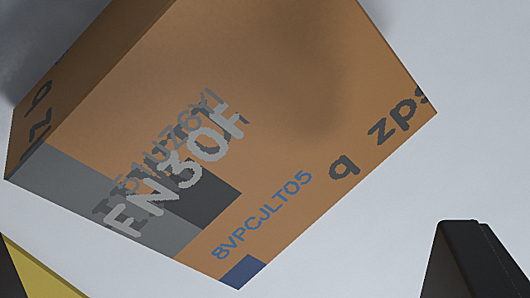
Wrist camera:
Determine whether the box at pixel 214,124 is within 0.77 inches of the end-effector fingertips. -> No
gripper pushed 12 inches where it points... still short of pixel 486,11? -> No
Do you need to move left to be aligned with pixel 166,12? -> Yes
